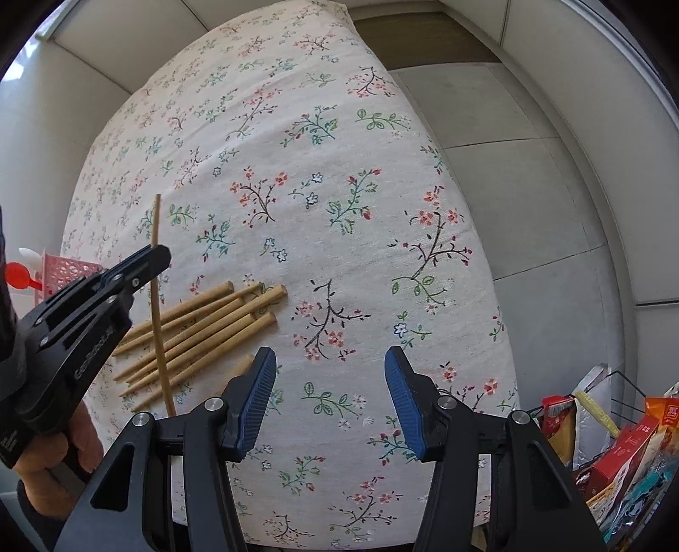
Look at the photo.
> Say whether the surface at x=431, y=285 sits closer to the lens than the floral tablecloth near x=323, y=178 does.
yes
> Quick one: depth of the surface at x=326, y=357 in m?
0.172 metres
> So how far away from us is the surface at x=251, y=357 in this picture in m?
0.184 metres
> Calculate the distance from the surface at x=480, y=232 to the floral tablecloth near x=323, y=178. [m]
0.397 metres
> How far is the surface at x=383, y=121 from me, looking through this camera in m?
0.174 metres
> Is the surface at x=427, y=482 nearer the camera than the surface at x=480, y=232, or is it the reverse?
the surface at x=427, y=482
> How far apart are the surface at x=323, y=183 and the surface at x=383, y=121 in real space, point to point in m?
0.073 metres
